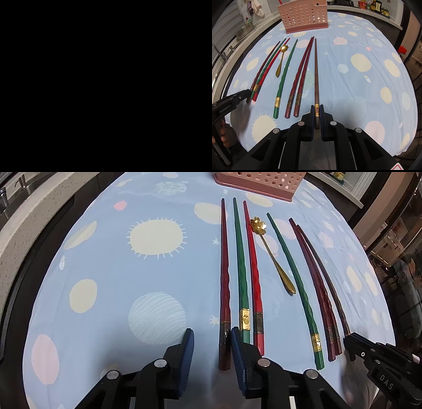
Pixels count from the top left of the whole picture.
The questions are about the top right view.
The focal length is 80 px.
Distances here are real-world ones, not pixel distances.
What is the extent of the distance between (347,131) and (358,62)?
148 mm

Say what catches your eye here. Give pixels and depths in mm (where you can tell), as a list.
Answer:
- pink perforated utensil holder [303, 17]
- brown chopstick [316, 73]: 157 mm
- green chopstick [283, 77]: 162 mm

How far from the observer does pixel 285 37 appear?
0.840 feet

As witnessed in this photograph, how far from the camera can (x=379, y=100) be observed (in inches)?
4.54

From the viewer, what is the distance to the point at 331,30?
0.240 m

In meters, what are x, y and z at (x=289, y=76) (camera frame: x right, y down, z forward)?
(-0.059, -0.024, 0.162)

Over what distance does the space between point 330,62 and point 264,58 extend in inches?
8.19

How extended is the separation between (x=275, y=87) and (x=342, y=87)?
0.436 ft

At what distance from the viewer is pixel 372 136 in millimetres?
91

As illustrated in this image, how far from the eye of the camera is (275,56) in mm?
203

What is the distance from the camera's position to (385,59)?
159 mm

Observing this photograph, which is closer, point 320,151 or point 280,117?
point 320,151

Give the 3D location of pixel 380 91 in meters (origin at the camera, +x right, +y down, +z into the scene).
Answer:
(0.123, 0.006, 0.123)

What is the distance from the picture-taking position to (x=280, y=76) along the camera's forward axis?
0.545ft

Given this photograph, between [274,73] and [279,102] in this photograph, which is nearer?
[279,102]

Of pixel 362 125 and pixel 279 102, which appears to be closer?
pixel 362 125

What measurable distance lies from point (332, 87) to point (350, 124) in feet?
0.227

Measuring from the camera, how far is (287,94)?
143 millimetres
